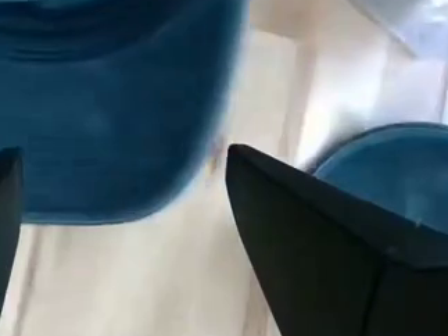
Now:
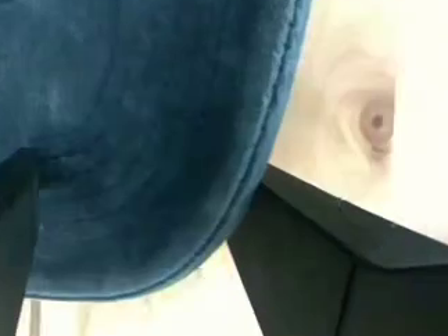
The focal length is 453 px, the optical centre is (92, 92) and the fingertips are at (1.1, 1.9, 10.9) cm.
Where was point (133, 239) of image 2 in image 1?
[136, 193]
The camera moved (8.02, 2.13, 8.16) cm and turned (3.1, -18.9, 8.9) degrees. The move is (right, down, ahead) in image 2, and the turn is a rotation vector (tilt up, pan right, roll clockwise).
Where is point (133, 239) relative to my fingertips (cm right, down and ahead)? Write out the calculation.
In image 1: (136, 193)
Lens distortion: small
Without the rotation = (136, 193) rotated by (-3.1, 18.9, -8.9) degrees = (319, 209)
Disparity in x = 319 - 133 = 186 px
Pixels from centre = 319 - 92 = 227 px
Depth = (focal length * move right - pixels from centre * move ahead) / disparity = (453 * 8.02 - 227 * 8.16) / 186 = (3633.06 - 1852.32) / 186 = 1780.74 / 186 = 9.6 cm
Right of the camera = (x - centre x) * depth / focal length = (133 - 92) * 9.6 / 453 = 0.9 cm
Down from the camera = (y - centre y) * depth / focal length = (239 - 92) * 9.6 / 453 = 3.1 cm
From the fingertips = (right, down, depth) - fingertips = (0.9, 3.1, 9.6) - (1.1, 1.9, 10.9) = (-0.2, 1.2, -1.3) cm
Would the fingertips close on that exact spot? yes
